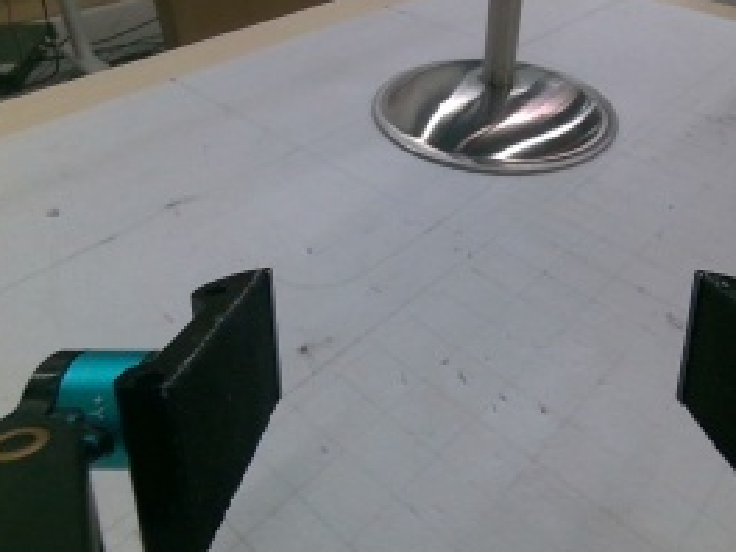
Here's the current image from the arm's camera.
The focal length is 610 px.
What depth would a depth sensor at the camera report for pixel [611, 79]? Measure in cm. Just the number. 40.4
Between pixel [252, 98] and pixel [508, 37], which is at greater depth? pixel [252, 98]
What's the camera depth reading for pixel [352, 101]? Measure in cm. Just the number. 38.2
Which one's nearer, pixel [441, 316] or pixel [121, 138]? pixel [441, 316]
Looking at this photo, what's the depth of pixel [466, 93]? Measure in cm. Just the number. 36.6
Tell me how far it is between pixel [441, 316] and pixel [252, 98]. Measure in cm. Just the number. 22.0
